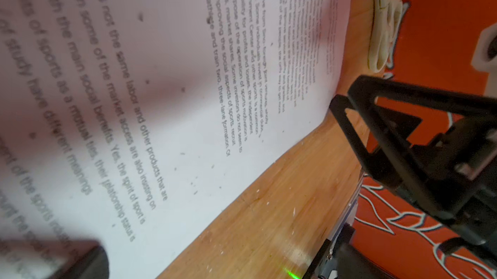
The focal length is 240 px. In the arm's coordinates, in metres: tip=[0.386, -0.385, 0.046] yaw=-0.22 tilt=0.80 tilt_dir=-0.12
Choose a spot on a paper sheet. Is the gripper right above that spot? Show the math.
Paper sheet: pixel (106, 64)
Going straight down, the gripper lands at: (169, 218)
Gap right in the image: about -0.018 m
Gap up in the image: about 0.071 m
Image right, in the arm's axes = (cos(yaw), sin(yaw)) = (cos(-0.22), sin(-0.22)) = (0.976, -0.218)
Image up, in the arm's axes = (-sin(yaw), cos(yaw)) = (0.218, 0.976)
Move = gap right * image right + gap up * image up = -0.018 * (0.976, -0.218) + 0.071 * (0.218, 0.976) = (-0.002, 0.073) m
Goal = tip + move = (0.386, -0.385) + (-0.002, 0.073) = (0.384, -0.312) m
Length of the move = sqrt((-0.002)^2 + 0.073^2) = 0.073 m
Lined up (within 0.02 m)? 0.073 >= 0.02, so no
